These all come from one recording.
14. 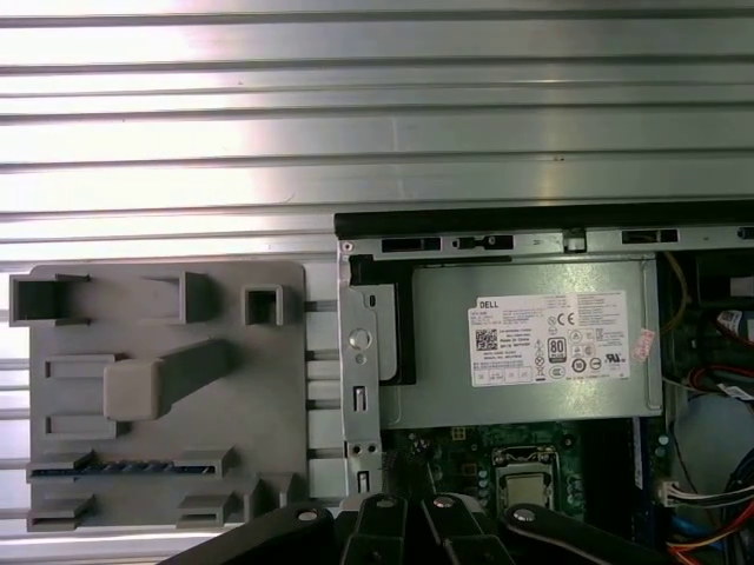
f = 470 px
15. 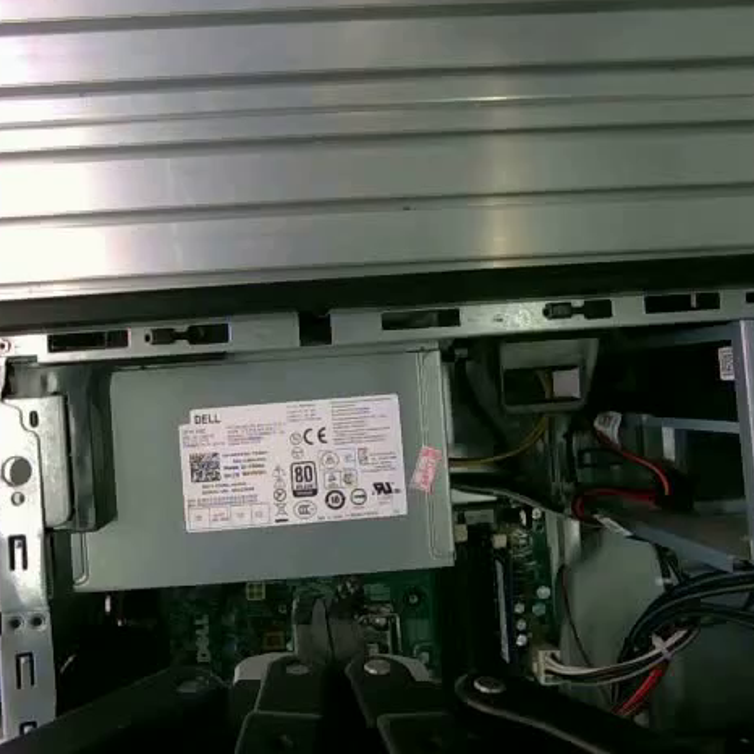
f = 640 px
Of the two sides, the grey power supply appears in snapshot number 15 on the left.
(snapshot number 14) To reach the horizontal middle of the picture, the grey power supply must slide left.
